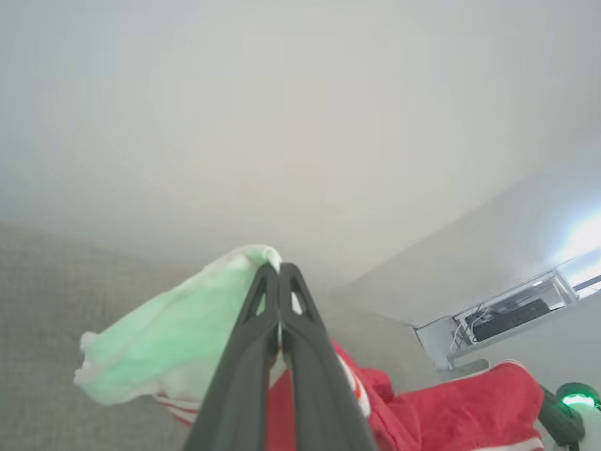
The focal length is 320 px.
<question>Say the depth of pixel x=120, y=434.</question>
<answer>18.3 cm.</answer>
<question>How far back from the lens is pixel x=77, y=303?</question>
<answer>Its depth is about 21.7 cm.</answer>
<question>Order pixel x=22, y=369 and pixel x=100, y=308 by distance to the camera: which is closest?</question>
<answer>Going with pixel x=22, y=369.</answer>
